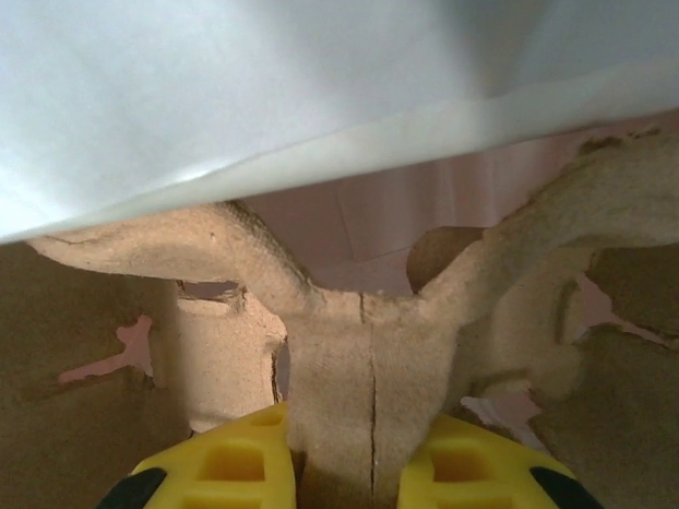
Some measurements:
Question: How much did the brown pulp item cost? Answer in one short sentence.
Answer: The photo doesn't show what it cost, so I can't tell.

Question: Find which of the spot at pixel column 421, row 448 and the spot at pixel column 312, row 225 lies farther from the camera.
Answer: the spot at pixel column 312, row 225

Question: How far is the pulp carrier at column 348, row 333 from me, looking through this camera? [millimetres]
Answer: 62 millimeters

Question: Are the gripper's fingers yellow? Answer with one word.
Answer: Yes

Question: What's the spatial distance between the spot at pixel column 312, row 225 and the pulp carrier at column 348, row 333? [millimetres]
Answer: 220 millimeters

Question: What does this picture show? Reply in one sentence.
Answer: Yellow gripper fingers are holding a ridge of a torn, brown molded-pulp carrier, with a smooth white surface across the top of the view.

